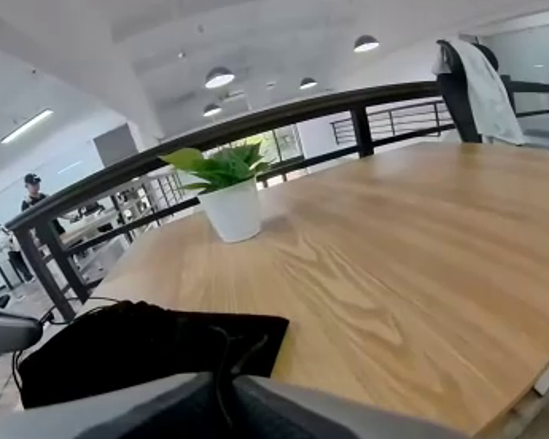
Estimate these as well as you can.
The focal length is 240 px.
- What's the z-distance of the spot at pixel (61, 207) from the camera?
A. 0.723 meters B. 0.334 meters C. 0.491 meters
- A
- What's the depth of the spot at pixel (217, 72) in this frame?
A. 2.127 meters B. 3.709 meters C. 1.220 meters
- B
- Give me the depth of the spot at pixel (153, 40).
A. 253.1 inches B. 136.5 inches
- B
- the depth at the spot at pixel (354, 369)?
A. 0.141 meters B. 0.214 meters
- A
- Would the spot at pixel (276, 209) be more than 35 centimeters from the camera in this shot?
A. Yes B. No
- A
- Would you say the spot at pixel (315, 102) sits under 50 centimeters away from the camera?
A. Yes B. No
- B
